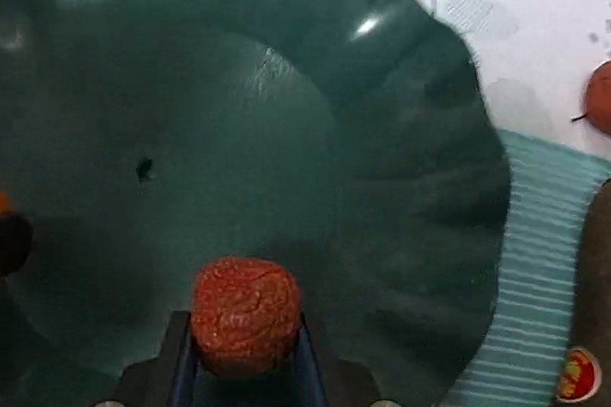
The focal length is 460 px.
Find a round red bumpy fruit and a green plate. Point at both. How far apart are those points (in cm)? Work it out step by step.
Round red bumpy fruit: at (244, 299), depth: about 10.8 cm
Green plate: at (194, 91), depth: about 16.8 cm
Difference in the image plane: about 6.7 cm
Depth difference = 16.8 - 10.8 = 6.0 cm
Straight-line distance = sqrt(difference in the image plane^2 + depth difference^2) = sqrt(6.7^2 + 6.0^2) = 9.0 cm
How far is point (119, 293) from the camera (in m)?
0.150
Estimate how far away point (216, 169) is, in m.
0.158
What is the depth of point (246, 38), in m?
0.173
